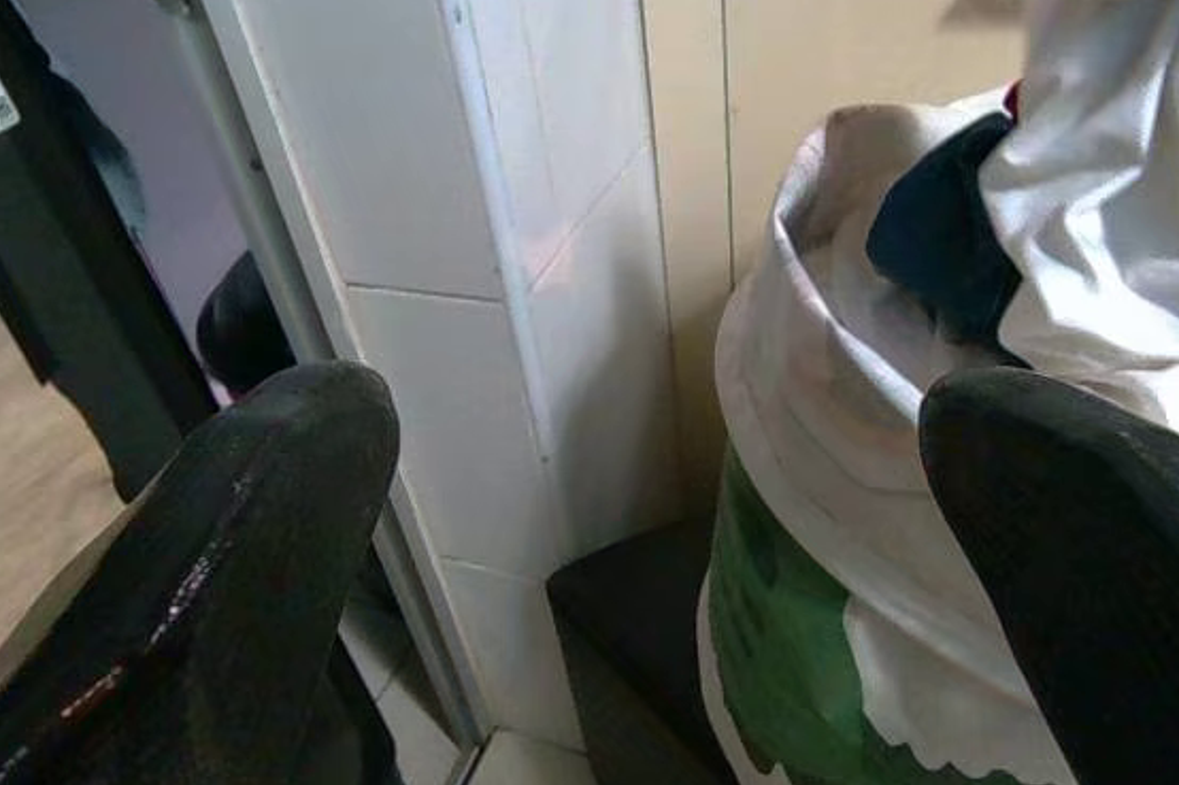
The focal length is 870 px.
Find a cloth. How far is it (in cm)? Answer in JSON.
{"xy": [931, 243], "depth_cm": 38.6}
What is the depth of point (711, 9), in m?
0.611
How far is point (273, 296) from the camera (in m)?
0.601
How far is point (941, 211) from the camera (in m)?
0.385
